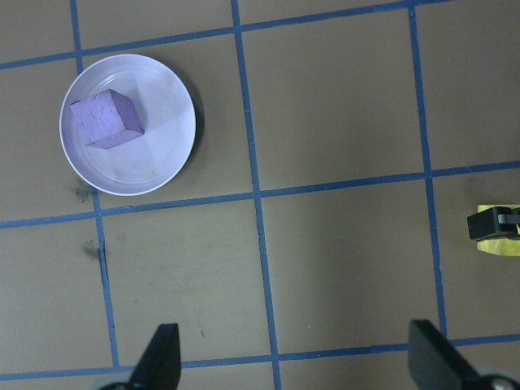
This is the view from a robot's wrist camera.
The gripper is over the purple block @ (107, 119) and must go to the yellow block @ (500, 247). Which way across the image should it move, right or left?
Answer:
right
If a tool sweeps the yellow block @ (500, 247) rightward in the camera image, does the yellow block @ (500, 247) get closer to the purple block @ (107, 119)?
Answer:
no
